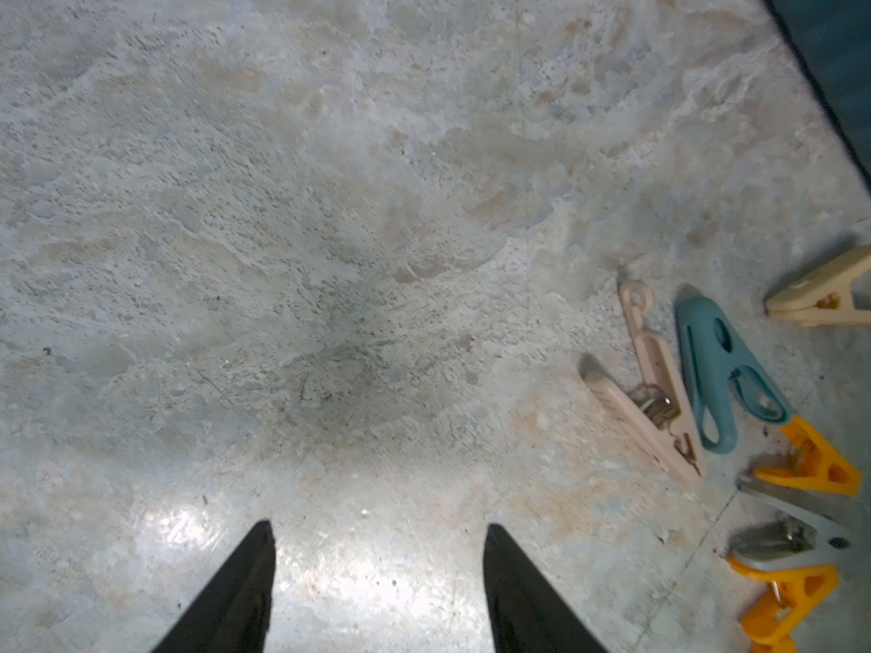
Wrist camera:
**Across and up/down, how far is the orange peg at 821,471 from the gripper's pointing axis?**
It's 18.7 cm right and 4.1 cm down.

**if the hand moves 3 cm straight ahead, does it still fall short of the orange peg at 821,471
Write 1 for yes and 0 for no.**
1

